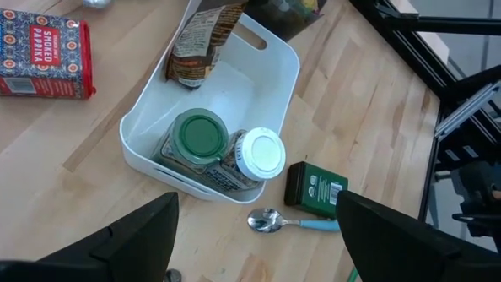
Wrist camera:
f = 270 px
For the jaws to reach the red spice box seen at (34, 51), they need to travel 18.0 cm left, 5.9 cm up and 14.8 cm forward.
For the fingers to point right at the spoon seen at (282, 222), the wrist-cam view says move down.
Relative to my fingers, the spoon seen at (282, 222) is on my right.
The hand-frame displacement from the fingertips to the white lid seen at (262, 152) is 1.4 cm right, 2.0 cm down and 11.7 cm forward.
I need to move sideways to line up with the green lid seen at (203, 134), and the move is 3.3 cm left.
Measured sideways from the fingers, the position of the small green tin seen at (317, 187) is 9.8 cm right.
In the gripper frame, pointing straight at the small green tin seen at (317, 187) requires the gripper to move down.
